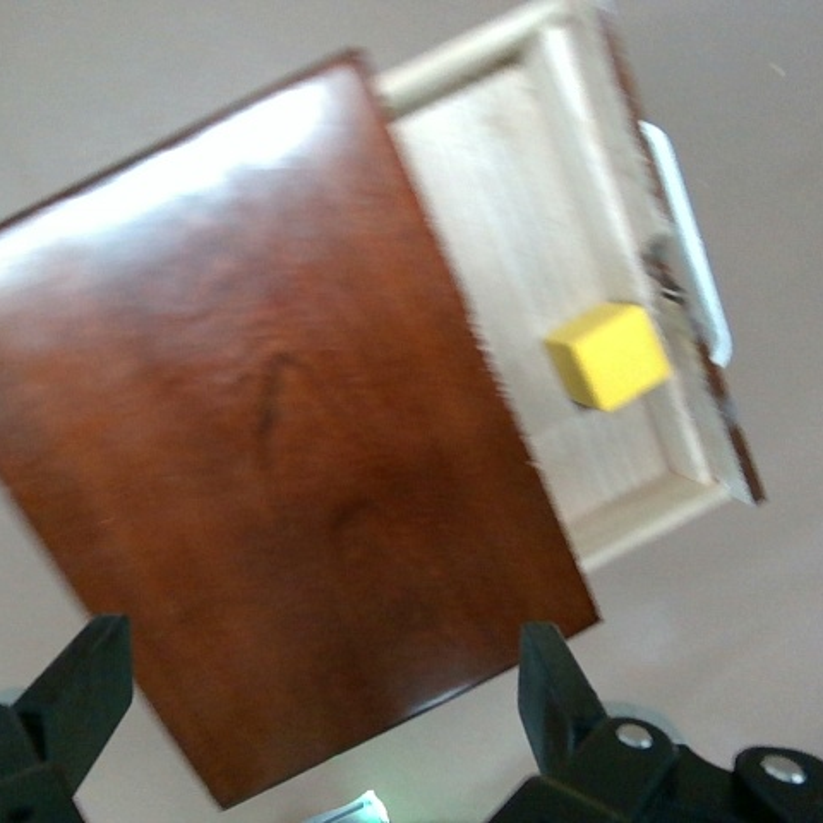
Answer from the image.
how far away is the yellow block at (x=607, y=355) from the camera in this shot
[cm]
40.6 cm
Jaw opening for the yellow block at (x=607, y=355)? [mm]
63 mm
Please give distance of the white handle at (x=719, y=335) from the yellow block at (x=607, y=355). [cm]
6.4 cm
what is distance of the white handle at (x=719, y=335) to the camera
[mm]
392 mm
